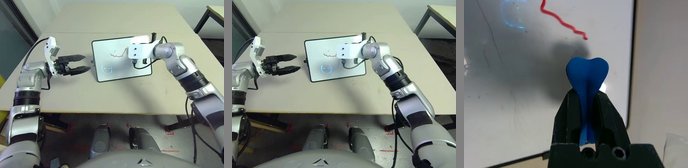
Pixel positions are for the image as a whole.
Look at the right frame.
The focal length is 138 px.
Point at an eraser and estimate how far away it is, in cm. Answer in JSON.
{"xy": [587, 75], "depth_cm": 10.8}
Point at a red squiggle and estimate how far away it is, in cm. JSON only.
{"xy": [562, 22], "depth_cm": 12.3}
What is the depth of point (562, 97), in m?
0.143
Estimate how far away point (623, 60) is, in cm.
14.8
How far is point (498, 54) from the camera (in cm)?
11.7
